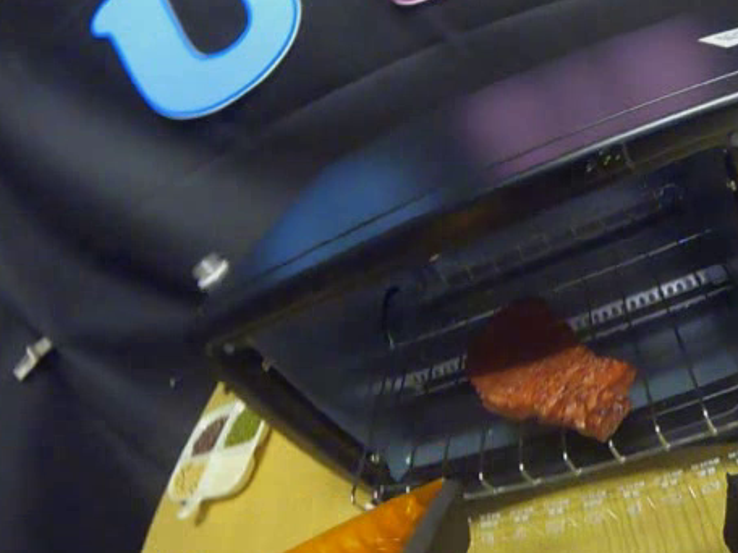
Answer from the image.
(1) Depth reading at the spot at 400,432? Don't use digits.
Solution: thirty-one centimetres
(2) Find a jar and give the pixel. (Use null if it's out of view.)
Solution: null
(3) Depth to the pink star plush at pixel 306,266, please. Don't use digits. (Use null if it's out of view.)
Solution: null
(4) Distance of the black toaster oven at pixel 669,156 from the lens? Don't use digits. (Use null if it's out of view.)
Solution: fourteen centimetres
